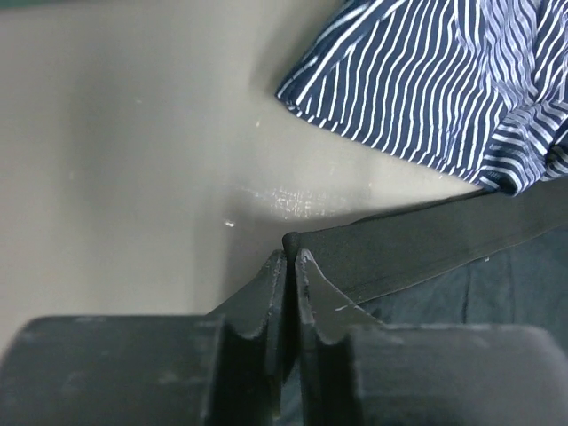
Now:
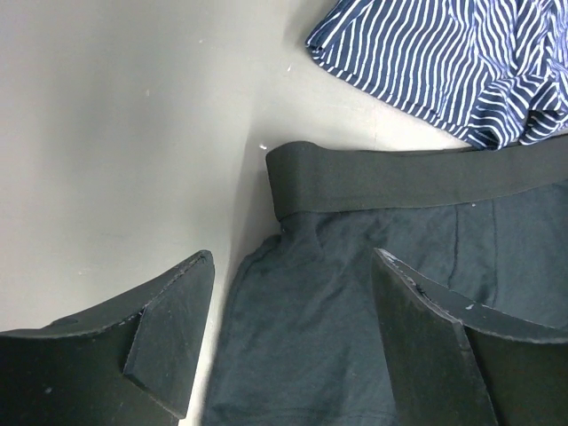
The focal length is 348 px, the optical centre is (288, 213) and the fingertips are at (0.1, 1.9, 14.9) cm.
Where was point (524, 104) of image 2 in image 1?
[547, 138]
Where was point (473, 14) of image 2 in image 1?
[485, 35]
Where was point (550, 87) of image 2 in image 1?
out of view
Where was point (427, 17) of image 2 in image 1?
[429, 44]
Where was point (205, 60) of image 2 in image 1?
[147, 125]
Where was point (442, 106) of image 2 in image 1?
[449, 149]
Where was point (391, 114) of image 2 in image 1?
[388, 164]
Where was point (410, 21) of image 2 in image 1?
[409, 51]
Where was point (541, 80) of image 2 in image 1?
[566, 108]
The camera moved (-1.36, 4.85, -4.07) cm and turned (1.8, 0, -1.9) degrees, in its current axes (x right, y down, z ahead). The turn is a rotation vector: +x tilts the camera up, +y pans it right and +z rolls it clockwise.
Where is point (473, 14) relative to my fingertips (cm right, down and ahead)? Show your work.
In image 1: (485, 35)
Lens distortion: small
Corrected for the turn = (485, 35) rotated by (-1.8, 0, 1.9) degrees = (488, 55)
Shift in y = 55 − 14 = 41 px
Pixels from centre = 55 − 213 = -158 px
Depth = (focal length × move down − pixels from centre × move ahead) ÷ shift = (348 × 4.85 − (-158) × (-4.07)) ÷ 41 = (1687.8 − 643.06) ÷ 41 = 1044.74 ÷ 41 = 25.5 cm
Right of the camera ≈ 13.7 cm
Down from the camera ≈ -14.8 cm
From the fingertips = (right, down, depth) − fingertips = (13.7, -14.8, 25.5) − (0.1, 1.9, 14.9) = (13.6, -16.7, 10.6) cm
Between the fingers? no
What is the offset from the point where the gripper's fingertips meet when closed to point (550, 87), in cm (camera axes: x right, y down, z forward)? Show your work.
In image 1: out of view, so can't triangulate
Estimated depth ≈ 25.9 cm
Right of the camera ≈ 19.8 cm
Down from the camera ≈ -9.5 cm
From the fingertips = (right, down, depth) − fingertips = (19.8, -9.5, 25.9) − (0.1, 1.9, 14.9) = (19.7, -11.4, 11.0) cm
Between the fingers? no
